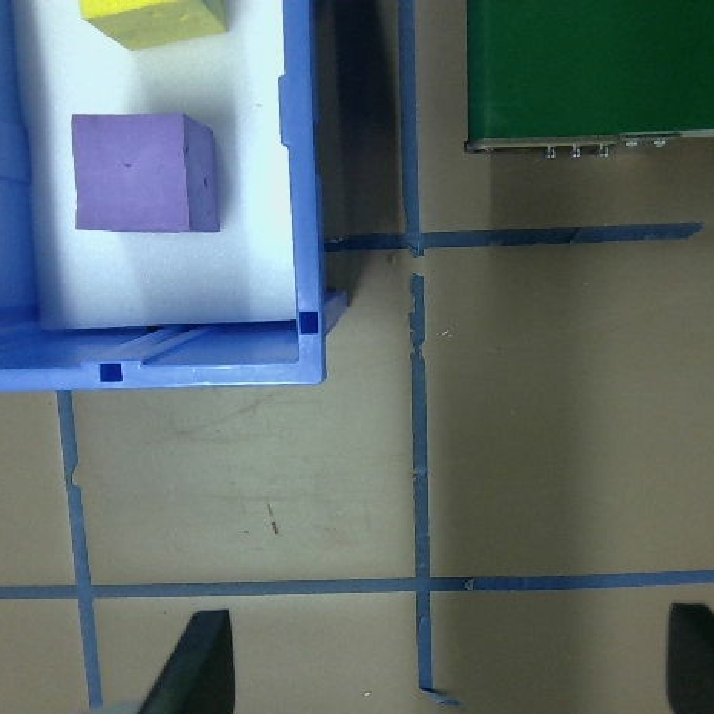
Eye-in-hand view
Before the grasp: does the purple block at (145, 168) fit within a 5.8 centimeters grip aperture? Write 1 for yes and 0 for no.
0
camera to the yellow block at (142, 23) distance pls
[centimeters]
37.5
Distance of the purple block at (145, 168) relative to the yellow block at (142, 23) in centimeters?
8.0
